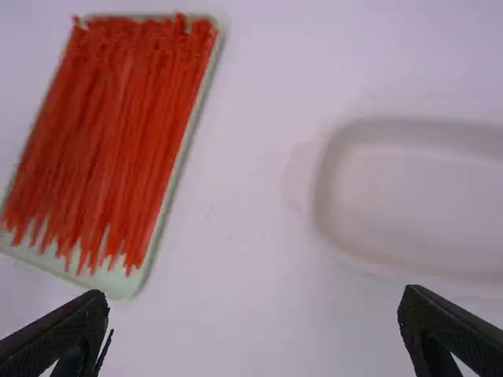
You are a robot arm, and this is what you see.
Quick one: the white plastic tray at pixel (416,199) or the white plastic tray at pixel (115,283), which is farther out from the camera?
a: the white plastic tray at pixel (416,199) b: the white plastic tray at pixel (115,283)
b

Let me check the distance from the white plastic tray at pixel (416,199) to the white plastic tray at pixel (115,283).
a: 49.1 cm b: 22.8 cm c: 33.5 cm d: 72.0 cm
c

